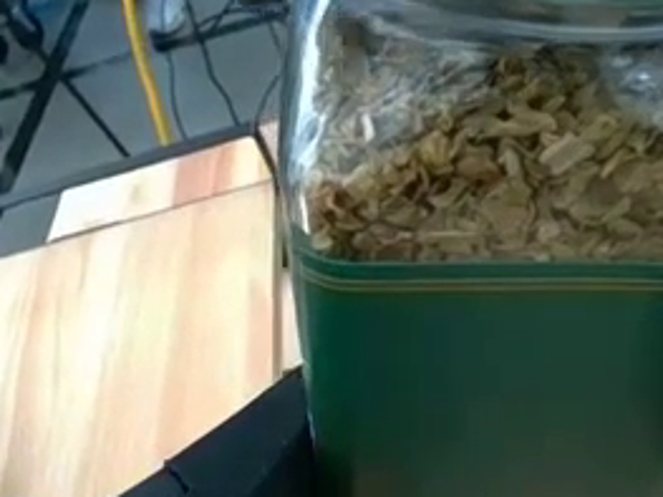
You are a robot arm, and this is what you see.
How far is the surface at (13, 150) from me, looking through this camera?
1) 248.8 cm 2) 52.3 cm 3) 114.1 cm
1
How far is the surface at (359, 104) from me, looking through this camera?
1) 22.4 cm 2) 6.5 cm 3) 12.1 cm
2
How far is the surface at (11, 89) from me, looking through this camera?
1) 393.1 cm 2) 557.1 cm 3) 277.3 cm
3
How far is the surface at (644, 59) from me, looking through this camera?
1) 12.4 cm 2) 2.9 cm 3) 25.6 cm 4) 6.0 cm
4
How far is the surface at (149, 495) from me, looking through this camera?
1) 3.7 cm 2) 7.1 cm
2
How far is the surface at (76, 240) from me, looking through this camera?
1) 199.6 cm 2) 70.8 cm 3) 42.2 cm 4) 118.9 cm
3
